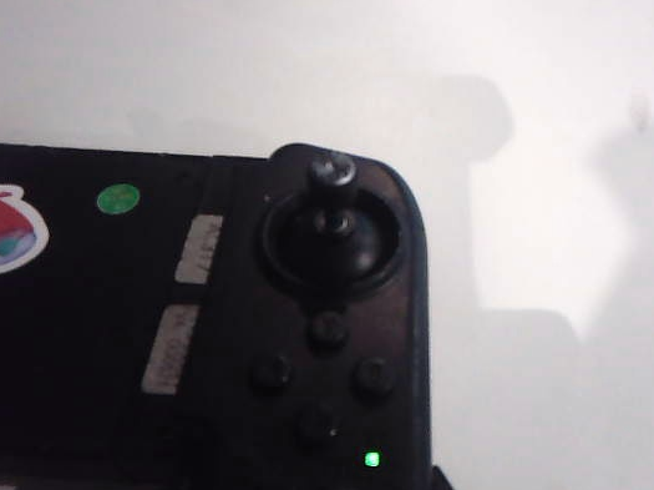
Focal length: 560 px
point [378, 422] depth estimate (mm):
93
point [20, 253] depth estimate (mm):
132
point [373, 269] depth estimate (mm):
112
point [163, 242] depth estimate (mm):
133
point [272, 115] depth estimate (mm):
194
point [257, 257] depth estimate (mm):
116
